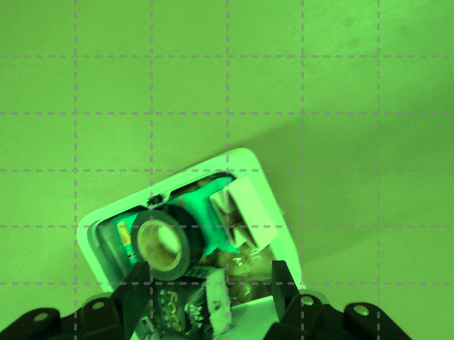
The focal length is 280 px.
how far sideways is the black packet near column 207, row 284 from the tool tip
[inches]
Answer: 0.2 inches to the left, roughly.
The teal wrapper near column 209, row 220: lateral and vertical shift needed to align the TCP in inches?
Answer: Shift it 0.1 inches to the left and 0.7 inches up.
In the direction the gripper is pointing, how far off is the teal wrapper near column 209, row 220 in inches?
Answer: Approximately 1.8 inches.
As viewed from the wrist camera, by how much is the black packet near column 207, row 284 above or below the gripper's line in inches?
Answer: Jog 1.4 inches down.
